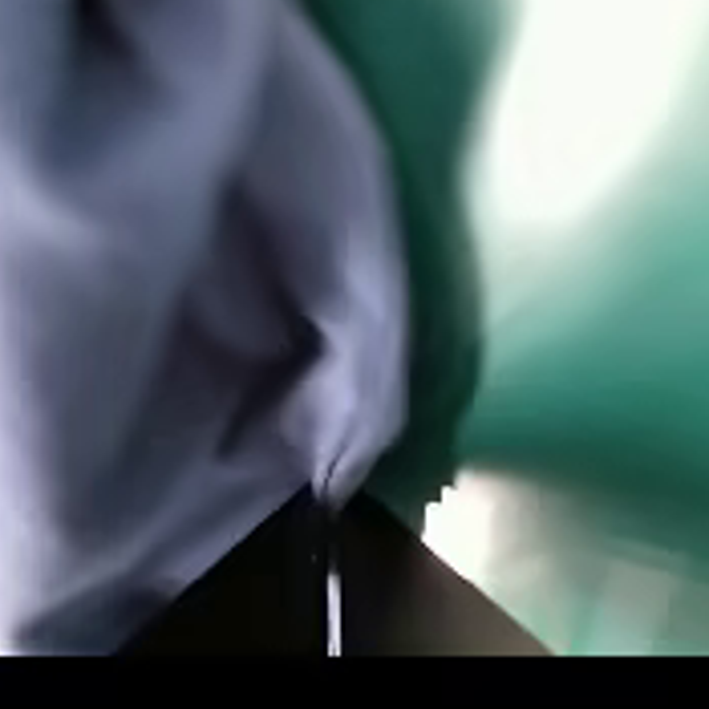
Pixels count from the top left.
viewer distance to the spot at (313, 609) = 11.6 cm
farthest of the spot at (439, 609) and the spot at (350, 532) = the spot at (350, 532)
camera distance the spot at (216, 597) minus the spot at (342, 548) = -2.3 cm
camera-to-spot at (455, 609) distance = 11.8 cm
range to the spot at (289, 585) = 12.0 cm
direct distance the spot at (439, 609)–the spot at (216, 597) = 2.8 cm
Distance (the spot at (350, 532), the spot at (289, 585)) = 2.5 cm
